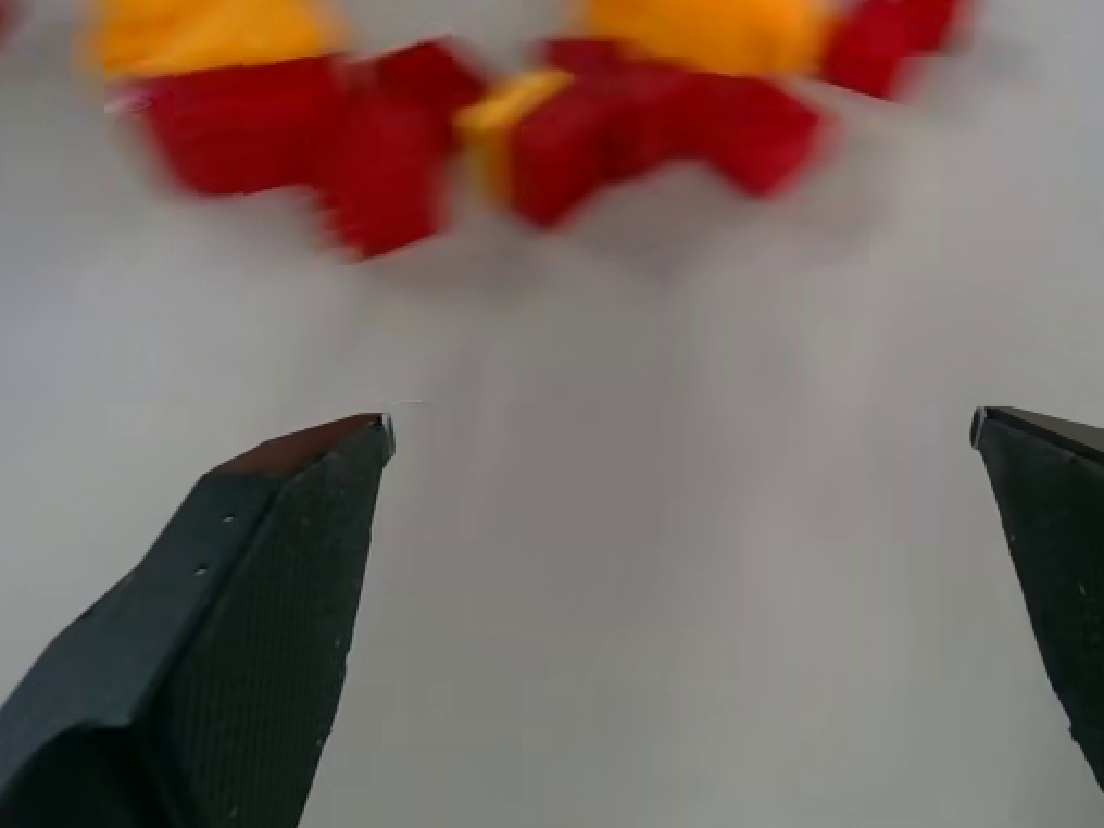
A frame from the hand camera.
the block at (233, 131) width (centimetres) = 4.6
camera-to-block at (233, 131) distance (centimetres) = 23.6
